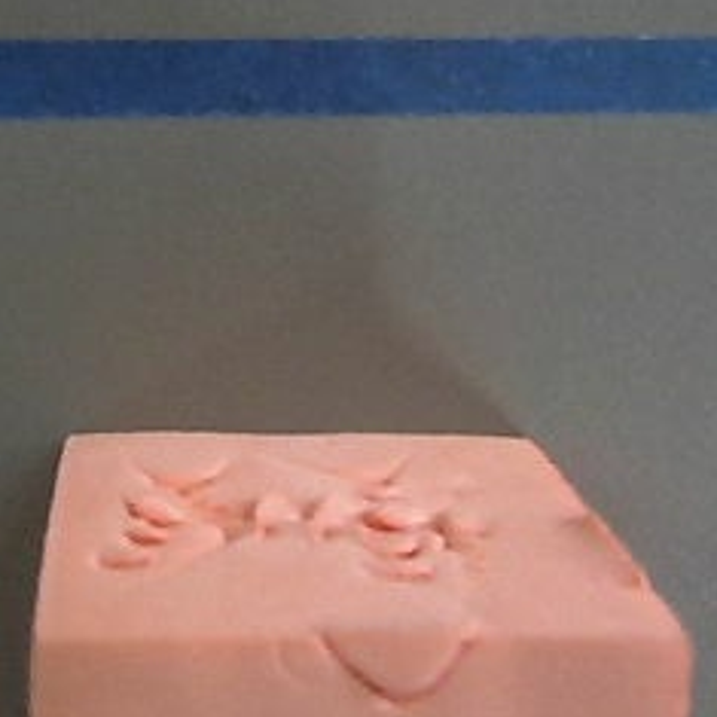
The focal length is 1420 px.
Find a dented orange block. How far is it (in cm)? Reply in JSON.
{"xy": [361, 684], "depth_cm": 12.9}
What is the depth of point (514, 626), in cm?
13.1
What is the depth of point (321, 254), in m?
0.182
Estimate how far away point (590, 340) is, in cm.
18.7
